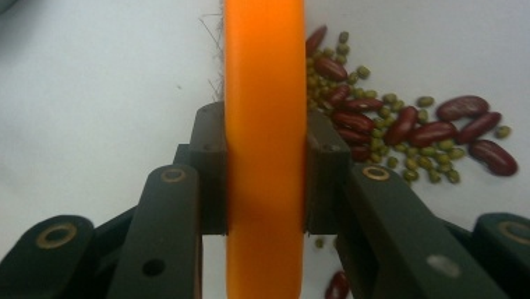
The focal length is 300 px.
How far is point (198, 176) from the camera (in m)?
0.076
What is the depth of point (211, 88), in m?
0.154
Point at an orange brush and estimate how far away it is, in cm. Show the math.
Position in the image: (264, 69)
Edge pixels: (226, 131), (305, 130)
Size in pixels = √((305 − 226)² + (131 − 130)²) = 79 px
Actual size ≈ 2.1 cm
Depth = focal length × actual size / size in pixels = 300 × 2.1 / 79 = 8.0 cm
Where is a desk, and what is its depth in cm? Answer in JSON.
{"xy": [77, 104], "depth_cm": 19.2}
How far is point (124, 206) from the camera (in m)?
0.176
